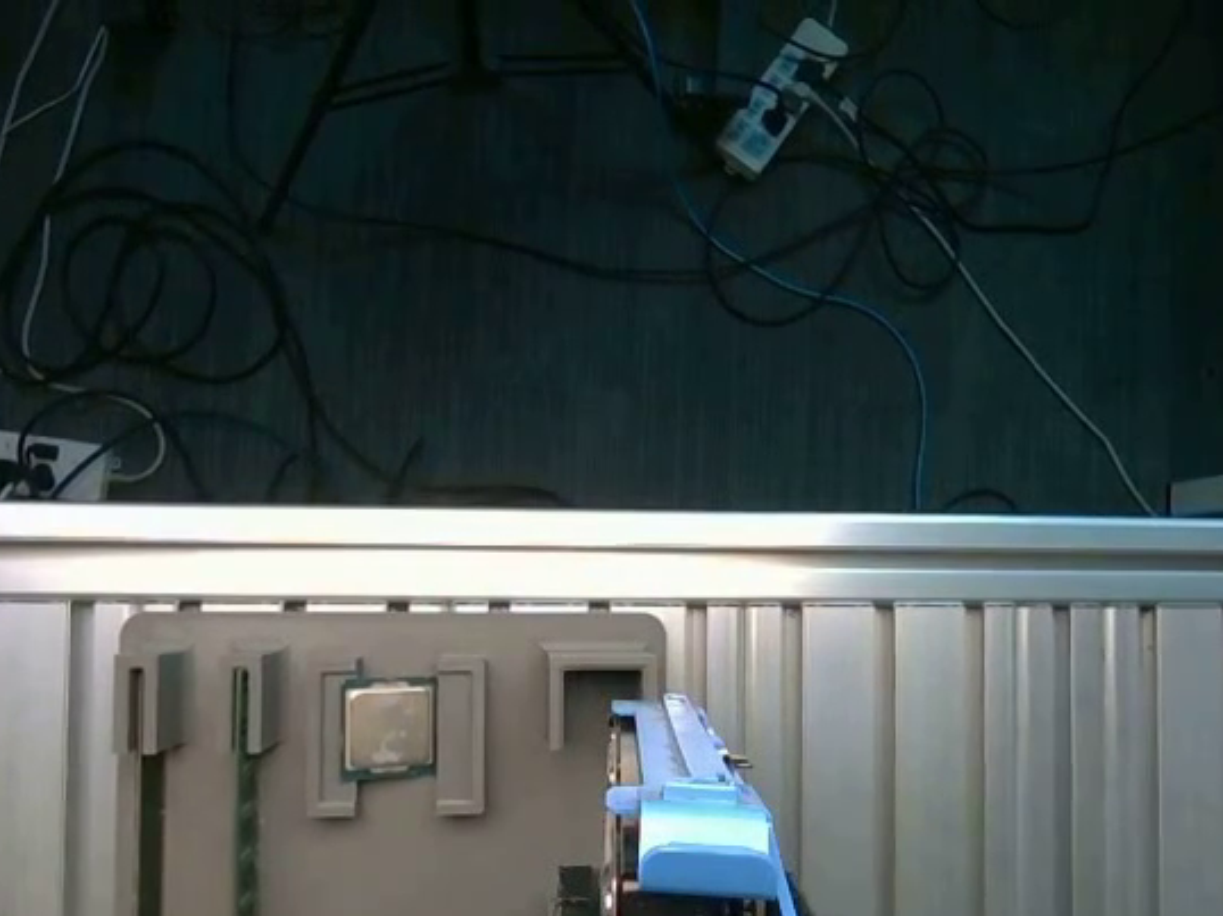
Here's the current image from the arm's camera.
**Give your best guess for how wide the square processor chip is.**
3.2 cm

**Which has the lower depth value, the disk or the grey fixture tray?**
the disk

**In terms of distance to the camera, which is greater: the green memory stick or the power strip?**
the power strip

